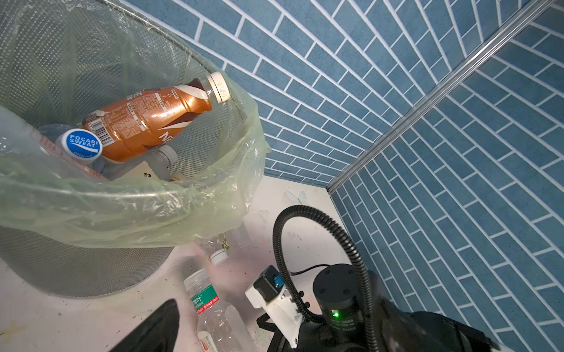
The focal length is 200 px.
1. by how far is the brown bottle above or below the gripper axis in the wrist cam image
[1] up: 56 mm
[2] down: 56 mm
1
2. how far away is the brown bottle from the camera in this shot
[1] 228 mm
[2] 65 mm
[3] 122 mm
1
